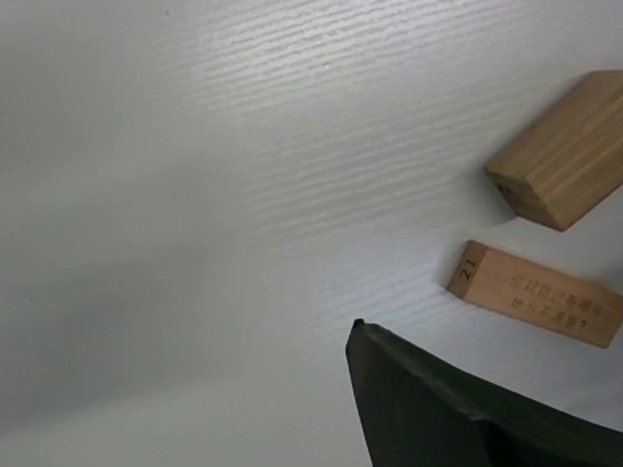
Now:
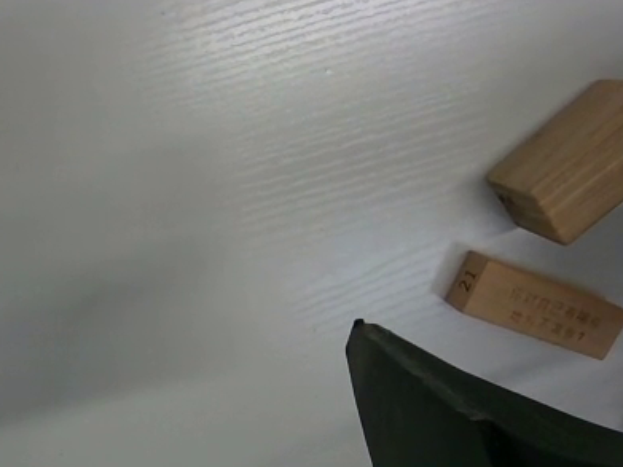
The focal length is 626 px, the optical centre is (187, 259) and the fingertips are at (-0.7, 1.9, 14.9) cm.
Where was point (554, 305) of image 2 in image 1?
[555, 293]
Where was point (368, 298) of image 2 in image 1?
[371, 288]
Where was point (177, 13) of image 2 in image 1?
[181, 13]
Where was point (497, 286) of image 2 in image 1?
[497, 274]
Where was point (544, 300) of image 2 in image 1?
[544, 288]
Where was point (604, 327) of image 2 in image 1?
[606, 315]
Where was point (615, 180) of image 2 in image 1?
[610, 167]
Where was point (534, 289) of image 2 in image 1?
[534, 277]
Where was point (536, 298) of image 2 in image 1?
[536, 286]
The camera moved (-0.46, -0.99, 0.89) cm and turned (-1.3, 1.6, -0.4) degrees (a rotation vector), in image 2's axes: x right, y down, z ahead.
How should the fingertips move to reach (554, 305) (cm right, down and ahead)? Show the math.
Same point in image 1: (555, 293)
Lens distortion: small
Without the rotation = (555, 293) rotated by (1.3, -1.6, 0.4) degrees = (531, 281)
Shift in y = 281 - 305 = -24 px
Pixels from centre = 281 - 259 = 22 px
Depth = (focal length · move down - pixels from centre · move ahead) / shift = (626 · (-0.99) - 22 · 0.89) / (-24) = (-619.74 - 19.58) / (-24) = -639.32 / (-24) = 26.6 cm
Right of the camera ≈ 15.7 cm
Down from the camera ≈ 2.0 cm
From the fingertips = (right, down, depth) - fingertips = (15.7, 2.0, 26.6) - (-0.7, 1.9, 14.9) = (16.4, 0.1, 11.7) cm
Between the fingers? no
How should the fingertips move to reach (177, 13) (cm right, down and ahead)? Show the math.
Same point in image 1: (181, 13)
Lens distortion: small
Without the rotation = (181, 13) rotated by (1.3, -1.6, 0.4) degrees = (165, -4)
Shift in y = -4 - 13 = -17 px
Pixels from centre = -4 - 259 = -263 px
Depth = (focal length · move down - pixels from centre · move ahead) / shift = (626 · (-0.99) - (-263) · 0.89) / (-17) = (-619.74 - (-234.07)) / (-17) = -385.67 / (-17) = 22.7 cm
Right of the camera = (x - centre x) · depth / focal length = (177 - 187) · 22.7 / 626 = -0.4 cm
Down from the camera = (y - centre y) · depth / focal length = (13 - 259) · 22.7 / 626 = -8.9 cm
From the fingertips = (right, down, depth) - fingertips = (-0.4, -8.9, 22.7) - (-0.7, 1.9, 14.9) = (0.3, -10.8, 7.8) cm
Between the fingers? no
